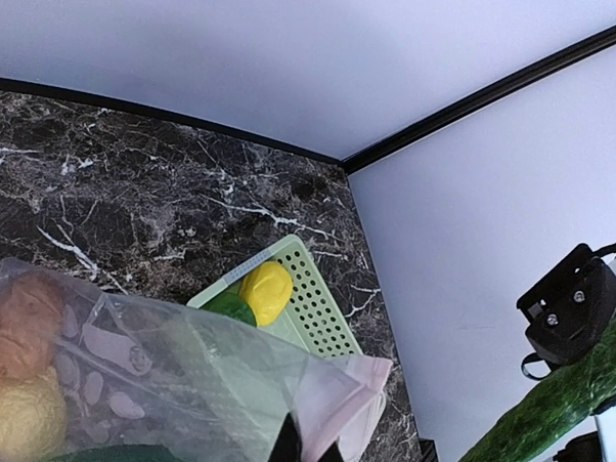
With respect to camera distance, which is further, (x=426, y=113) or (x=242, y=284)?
(x=426, y=113)

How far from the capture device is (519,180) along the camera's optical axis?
0.644m

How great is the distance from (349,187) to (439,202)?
0.695 feet

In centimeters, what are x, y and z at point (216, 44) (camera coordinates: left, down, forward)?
(11.6, -24.0, 39.7)

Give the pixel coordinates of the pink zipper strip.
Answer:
(339, 399)

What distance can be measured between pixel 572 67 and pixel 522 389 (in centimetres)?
70.5

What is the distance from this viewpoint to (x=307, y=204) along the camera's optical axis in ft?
2.143

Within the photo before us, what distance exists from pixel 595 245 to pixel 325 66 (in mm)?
612

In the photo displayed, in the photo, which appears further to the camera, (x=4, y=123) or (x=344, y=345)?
(x=344, y=345)

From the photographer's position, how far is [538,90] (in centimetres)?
61.0

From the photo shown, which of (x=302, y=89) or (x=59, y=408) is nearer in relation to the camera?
(x=59, y=408)

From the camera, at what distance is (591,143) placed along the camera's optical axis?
1.779 ft

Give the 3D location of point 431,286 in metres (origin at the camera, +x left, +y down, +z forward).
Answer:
(-0.282, 0.125, 0.761)

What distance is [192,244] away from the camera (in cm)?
42.7

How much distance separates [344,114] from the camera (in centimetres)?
66.1

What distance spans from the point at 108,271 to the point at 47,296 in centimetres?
8.8

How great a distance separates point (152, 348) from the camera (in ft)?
0.895

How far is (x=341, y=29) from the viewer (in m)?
0.429
